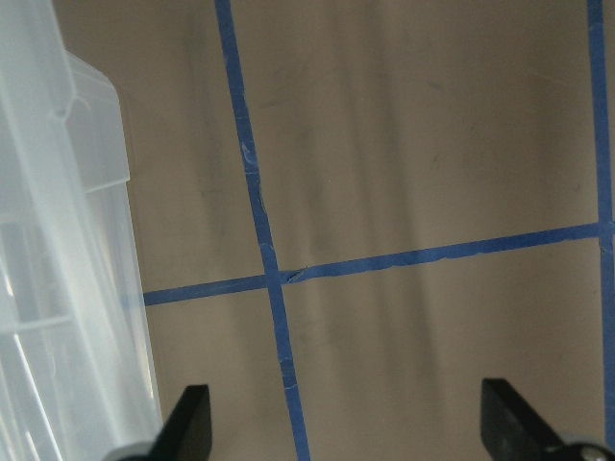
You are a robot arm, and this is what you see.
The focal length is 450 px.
depth from camera for the spot at (499, 171)
A. 22.0 inches B. 12.1 inches C. 39.9 inches
B
Are the camera and the spot at (134, 307) separated by more than 20 inches?
A. Yes B. No
B
Guess how far the spot at (233, 440) is from the lens.
A. 13.6 inches B. 21.9 inches
A
Need depth of the spot at (218, 311) from the camera.
A. 7.3 inches B. 12.8 inches C. 4.1 inches
B
Compute the norm of the vector from the spot at (134, 307) to the spot at (233, 440).
A. 5.1 inches B. 2.9 inches
A
Is the spot at (504, 154) more distant from the camera than 20 inches?
A. Yes B. No
B
